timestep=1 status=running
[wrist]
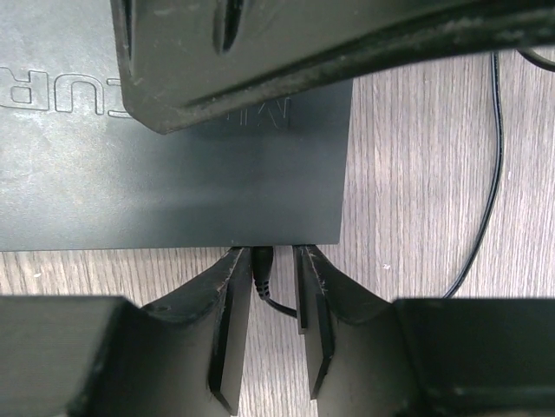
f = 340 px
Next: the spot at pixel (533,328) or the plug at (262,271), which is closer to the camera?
spot at pixel (533,328)

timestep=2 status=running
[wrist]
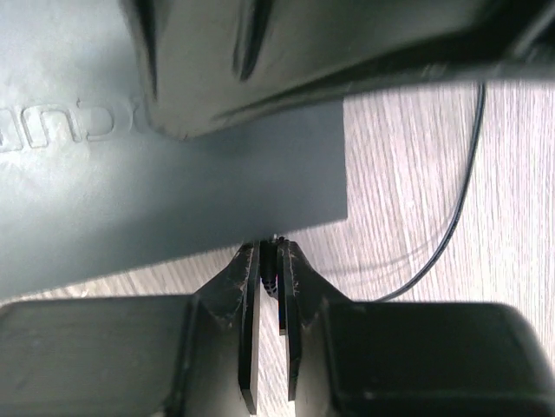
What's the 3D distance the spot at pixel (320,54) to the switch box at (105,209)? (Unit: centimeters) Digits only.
8.0

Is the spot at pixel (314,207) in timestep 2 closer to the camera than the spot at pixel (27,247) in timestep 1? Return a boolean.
False

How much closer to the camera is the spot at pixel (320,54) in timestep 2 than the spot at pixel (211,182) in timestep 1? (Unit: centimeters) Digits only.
5.8

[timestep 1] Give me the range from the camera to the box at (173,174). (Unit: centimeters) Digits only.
11.5

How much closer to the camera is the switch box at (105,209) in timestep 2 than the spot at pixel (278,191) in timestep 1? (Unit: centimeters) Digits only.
2.2

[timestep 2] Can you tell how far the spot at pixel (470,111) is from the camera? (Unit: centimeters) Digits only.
17.6

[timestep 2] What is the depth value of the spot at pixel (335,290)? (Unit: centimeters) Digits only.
9.1

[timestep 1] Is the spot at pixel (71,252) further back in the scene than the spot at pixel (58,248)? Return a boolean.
True

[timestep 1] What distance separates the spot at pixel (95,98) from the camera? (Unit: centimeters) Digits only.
10.5

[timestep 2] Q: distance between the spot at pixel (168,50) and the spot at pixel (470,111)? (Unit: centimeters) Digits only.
16.2

